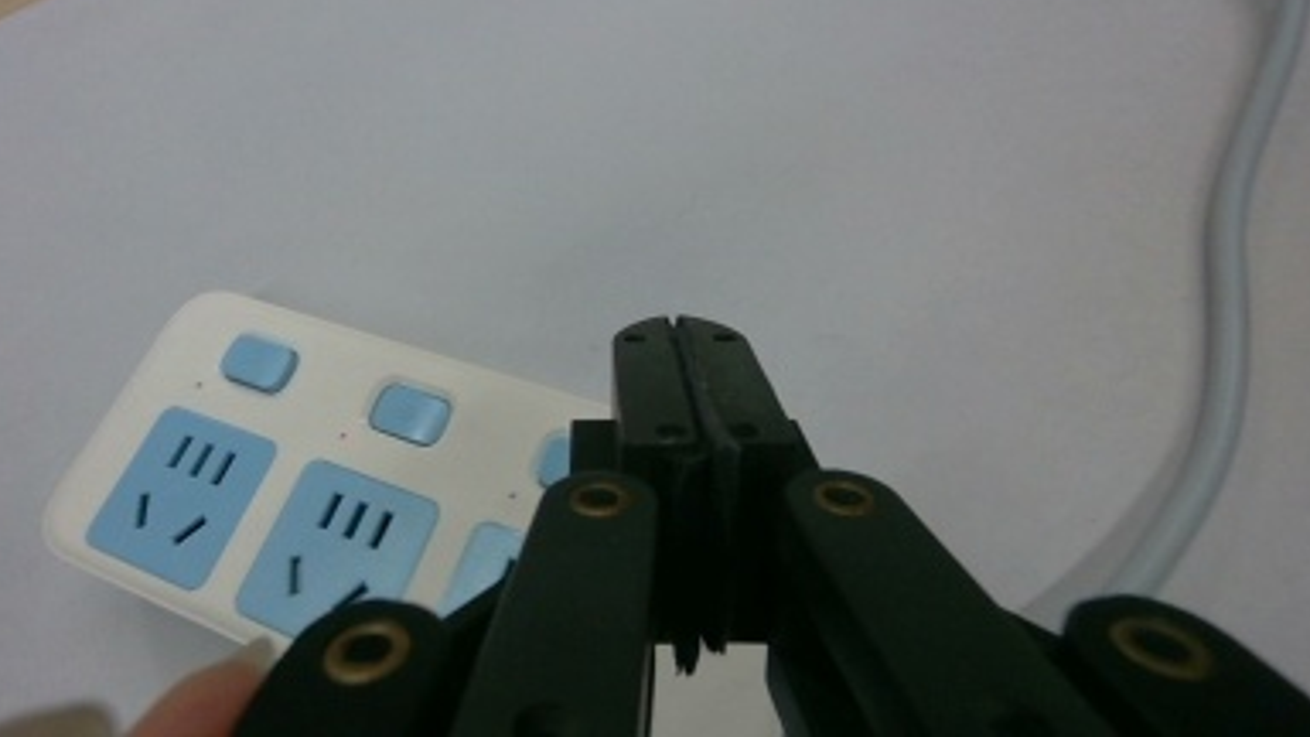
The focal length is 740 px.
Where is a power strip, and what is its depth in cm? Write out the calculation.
Position in the image: (315, 469)
Endpoints: (273, 638), (364, 334)
Size in the image = √((364 - 273)² + (638 - 334)²) = 317 px
Real size ≈ 6.8 cm
Depth = focal length · real size / size in the image = 740 · 6.8 / 317 = 15.9 cm
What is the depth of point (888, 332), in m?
0.192
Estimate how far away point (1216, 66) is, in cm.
21.8
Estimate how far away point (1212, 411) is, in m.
0.172
